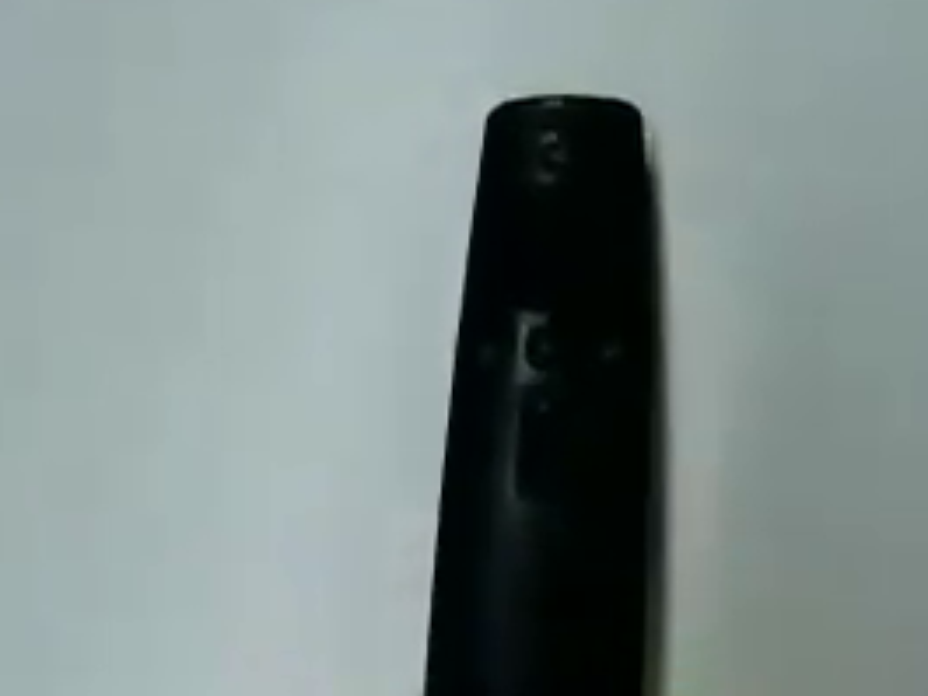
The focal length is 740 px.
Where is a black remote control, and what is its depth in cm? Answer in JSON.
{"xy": [537, 669], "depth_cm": 11.0}
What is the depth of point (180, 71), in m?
0.200
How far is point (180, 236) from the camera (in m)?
0.178
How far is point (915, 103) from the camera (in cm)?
19.5
